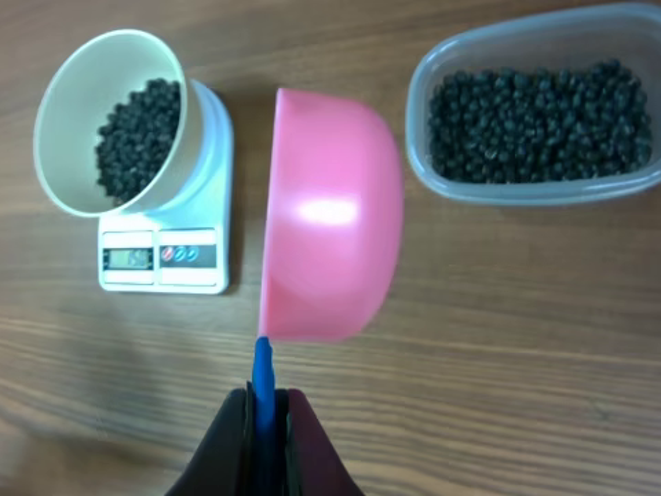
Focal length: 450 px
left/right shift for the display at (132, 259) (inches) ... left: 5.6
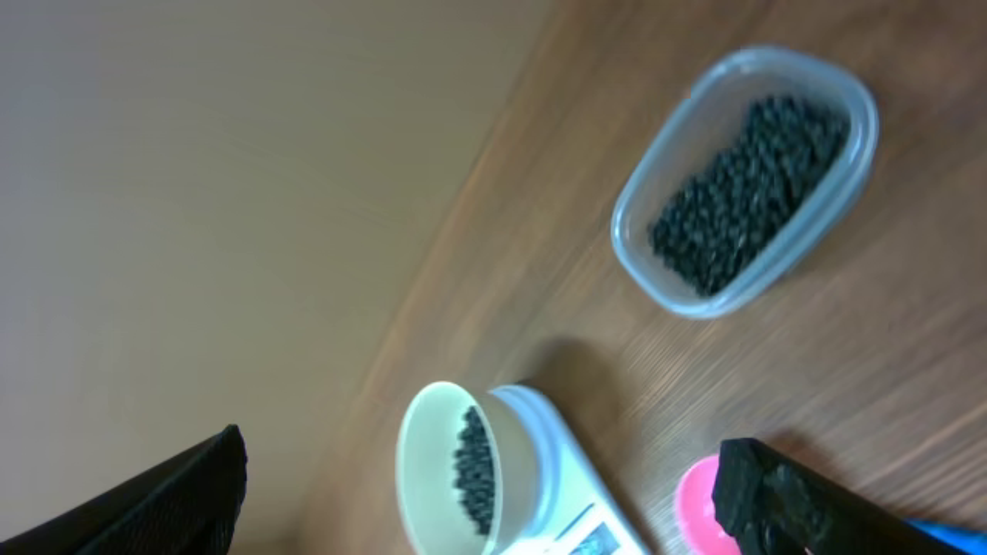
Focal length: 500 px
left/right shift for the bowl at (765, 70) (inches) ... right: 6.5
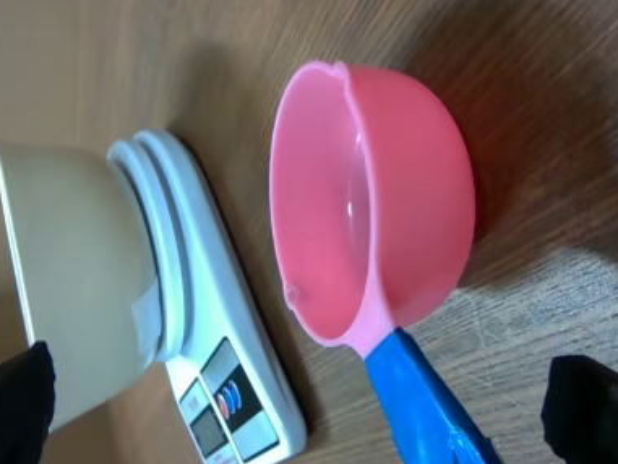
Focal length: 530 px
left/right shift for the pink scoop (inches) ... right: 0.5
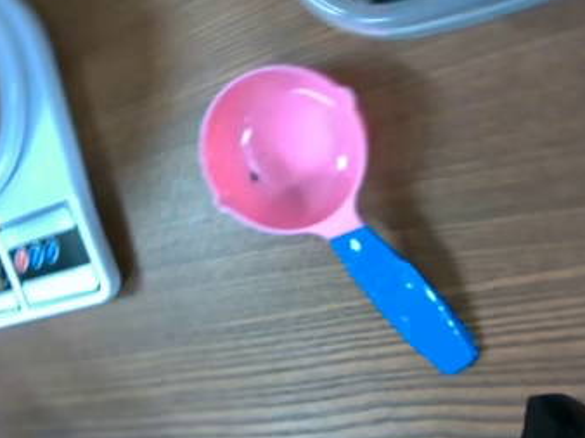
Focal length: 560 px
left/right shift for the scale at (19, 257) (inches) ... left: 6.1
